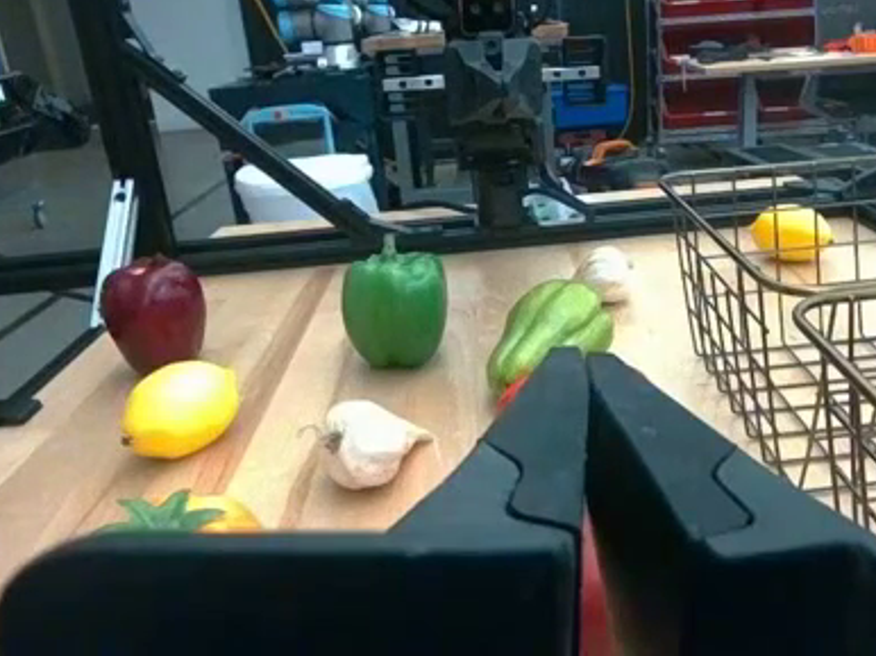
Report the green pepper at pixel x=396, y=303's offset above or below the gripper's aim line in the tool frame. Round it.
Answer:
down: 15 cm
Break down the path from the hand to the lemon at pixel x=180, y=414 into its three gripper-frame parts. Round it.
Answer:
left: 21 cm, down: 18 cm and forward: 27 cm
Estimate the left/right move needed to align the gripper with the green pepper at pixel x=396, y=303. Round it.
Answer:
left: 9 cm
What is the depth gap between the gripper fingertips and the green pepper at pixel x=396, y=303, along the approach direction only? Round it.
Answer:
roughly 35 cm
